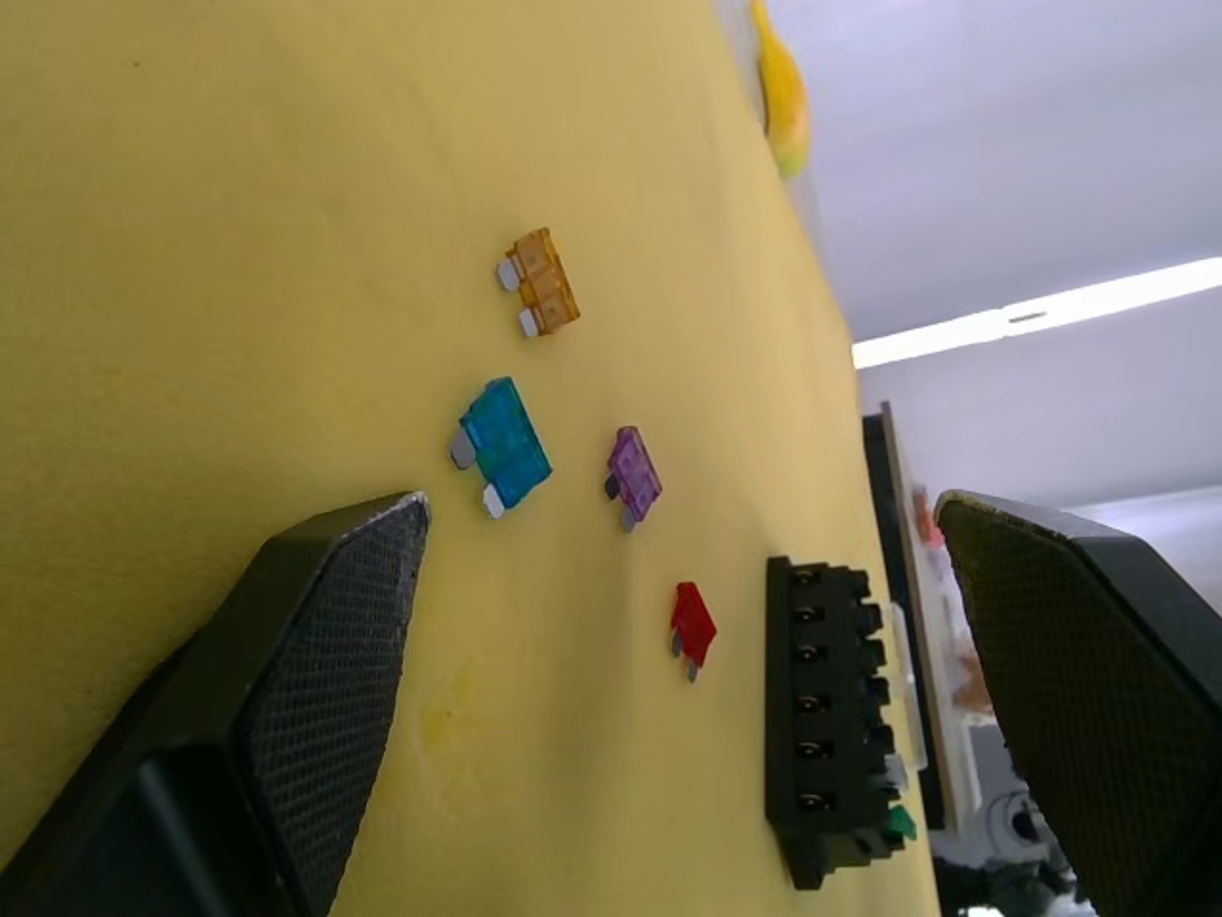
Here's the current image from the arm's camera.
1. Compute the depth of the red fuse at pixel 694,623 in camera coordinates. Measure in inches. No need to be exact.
7 in
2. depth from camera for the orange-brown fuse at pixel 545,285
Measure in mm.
144 mm
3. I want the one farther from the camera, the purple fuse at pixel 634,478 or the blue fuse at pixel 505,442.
the purple fuse
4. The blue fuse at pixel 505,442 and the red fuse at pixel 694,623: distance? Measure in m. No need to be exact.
0.09 m
